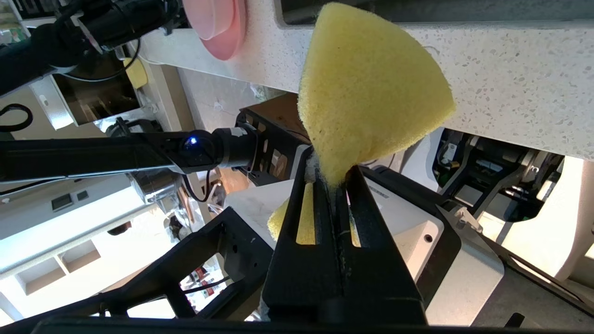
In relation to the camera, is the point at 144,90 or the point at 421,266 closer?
the point at 421,266

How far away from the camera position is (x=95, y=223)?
3040 millimetres

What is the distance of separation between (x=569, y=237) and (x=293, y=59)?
3.089ft

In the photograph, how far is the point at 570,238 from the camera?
2.774 ft

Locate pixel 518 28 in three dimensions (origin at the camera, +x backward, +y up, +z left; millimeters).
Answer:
(-241, 112, -178)

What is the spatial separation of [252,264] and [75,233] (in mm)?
3490

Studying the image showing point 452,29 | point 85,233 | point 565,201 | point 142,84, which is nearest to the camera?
point 452,29

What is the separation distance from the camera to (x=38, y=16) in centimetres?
102.3

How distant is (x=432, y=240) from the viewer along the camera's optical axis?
16.04 inches

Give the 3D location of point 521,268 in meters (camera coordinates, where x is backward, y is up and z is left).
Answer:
(-0.338, -0.116, -0.254)

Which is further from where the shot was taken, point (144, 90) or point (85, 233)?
point (85, 233)

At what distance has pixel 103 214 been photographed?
9.990ft

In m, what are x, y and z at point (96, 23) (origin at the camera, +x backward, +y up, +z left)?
(-0.479, 0.229, 0.322)

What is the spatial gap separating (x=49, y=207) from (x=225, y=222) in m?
3.392

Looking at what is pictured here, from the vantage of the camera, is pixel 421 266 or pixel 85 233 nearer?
pixel 421 266

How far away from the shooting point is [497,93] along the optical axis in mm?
270

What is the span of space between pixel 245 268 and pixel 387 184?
0.922ft

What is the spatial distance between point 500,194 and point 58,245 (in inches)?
142.42

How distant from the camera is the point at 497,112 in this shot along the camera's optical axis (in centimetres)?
27.7

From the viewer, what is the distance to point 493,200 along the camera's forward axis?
41.00 inches

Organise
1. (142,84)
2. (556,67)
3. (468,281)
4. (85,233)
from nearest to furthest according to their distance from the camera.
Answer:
(556,67) → (468,281) → (142,84) → (85,233)

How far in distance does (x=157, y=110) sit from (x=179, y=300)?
1.119 meters

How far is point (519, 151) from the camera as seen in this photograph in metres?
0.885
